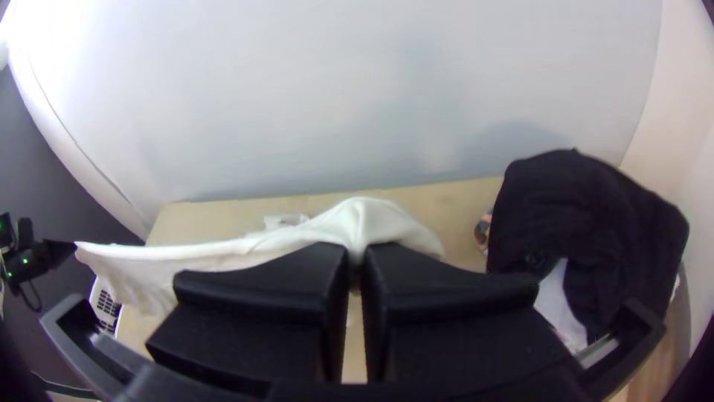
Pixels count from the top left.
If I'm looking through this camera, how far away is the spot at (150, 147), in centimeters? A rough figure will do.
53 cm

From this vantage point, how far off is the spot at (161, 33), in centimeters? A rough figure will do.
31 cm

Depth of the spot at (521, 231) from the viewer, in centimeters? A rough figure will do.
18 cm

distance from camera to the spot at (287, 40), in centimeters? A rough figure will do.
34 cm

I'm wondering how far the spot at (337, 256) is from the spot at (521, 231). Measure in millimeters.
186 mm

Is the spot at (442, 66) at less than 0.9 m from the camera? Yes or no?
Yes

